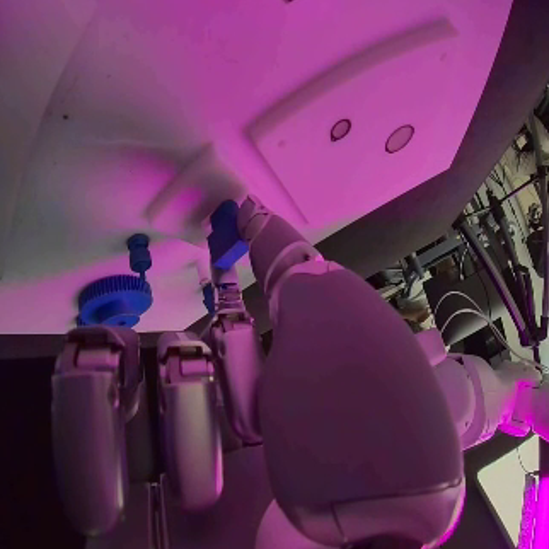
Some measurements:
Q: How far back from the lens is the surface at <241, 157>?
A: Approx. 11 centimeters
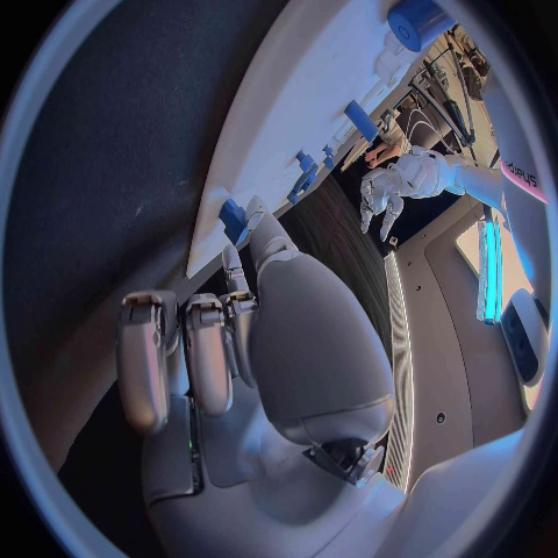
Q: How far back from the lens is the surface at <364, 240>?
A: Approx. 199 centimeters
